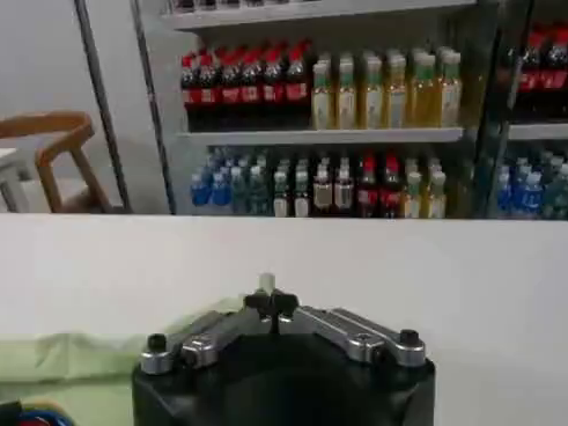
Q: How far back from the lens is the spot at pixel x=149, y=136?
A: Its depth is about 1.942 m.
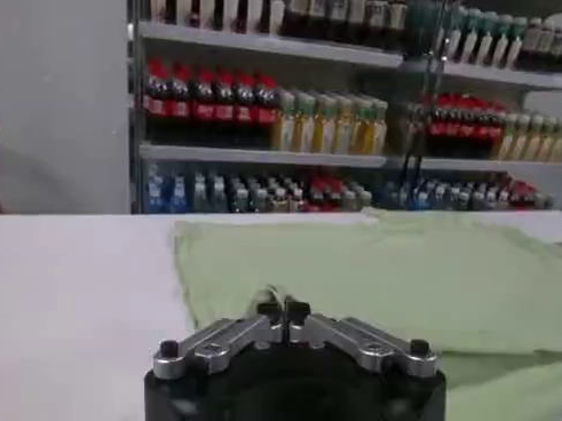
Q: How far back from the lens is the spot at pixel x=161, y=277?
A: Its depth is about 0.380 m.
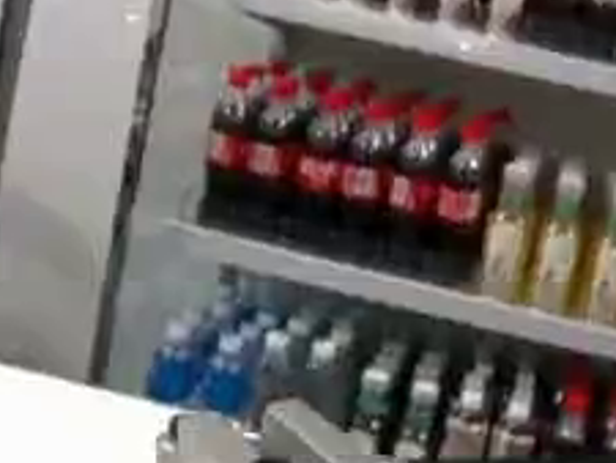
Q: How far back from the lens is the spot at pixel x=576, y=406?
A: Its depth is about 1.260 m.
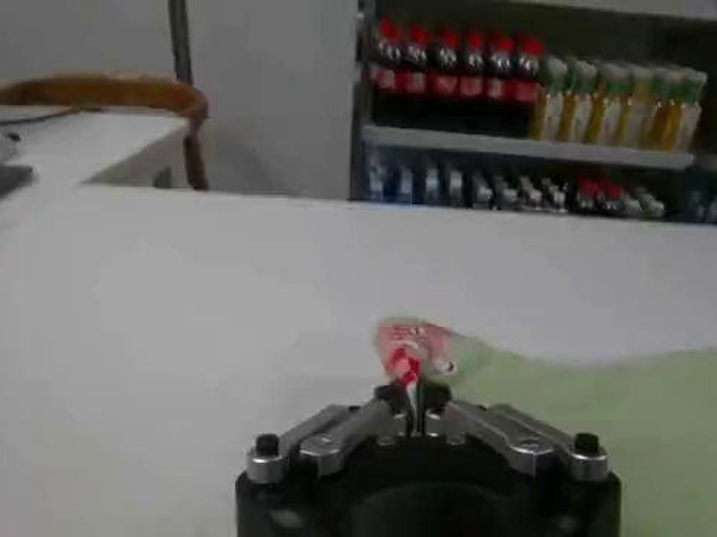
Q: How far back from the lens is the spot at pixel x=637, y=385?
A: Its depth is about 0.315 m.
